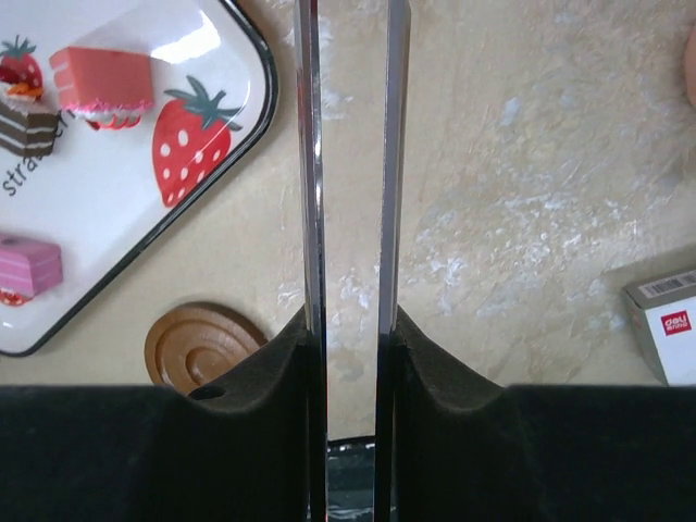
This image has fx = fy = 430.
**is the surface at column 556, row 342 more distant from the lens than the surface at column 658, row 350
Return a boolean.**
true

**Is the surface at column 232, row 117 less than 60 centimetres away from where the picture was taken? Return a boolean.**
true

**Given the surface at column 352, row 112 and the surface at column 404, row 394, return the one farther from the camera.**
the surface at column 352, row 112

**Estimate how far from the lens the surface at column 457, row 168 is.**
25.8 centimetres

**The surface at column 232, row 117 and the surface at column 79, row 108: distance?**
8.5 centimetres

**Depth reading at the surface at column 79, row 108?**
24.4 centimetres

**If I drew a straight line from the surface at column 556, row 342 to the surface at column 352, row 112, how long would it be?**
19.9 centimetres

